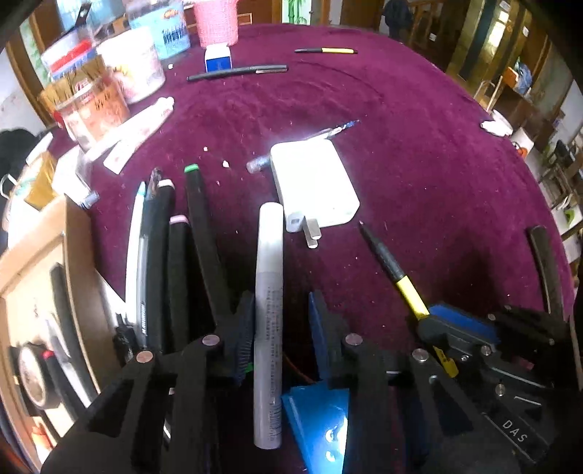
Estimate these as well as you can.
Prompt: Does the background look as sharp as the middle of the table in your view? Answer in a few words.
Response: No, it's blurrier

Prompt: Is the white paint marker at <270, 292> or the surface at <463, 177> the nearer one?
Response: white paint marker at <270, 292>

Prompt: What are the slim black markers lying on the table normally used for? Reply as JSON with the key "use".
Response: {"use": "writing or drawing"}

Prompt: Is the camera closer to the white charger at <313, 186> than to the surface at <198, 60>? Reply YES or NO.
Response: YES

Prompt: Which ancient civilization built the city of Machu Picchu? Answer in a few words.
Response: The Inca

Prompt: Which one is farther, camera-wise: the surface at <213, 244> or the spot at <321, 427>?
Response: surface at <213, 244>

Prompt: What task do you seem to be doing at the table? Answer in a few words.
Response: Picking up or sorting pens

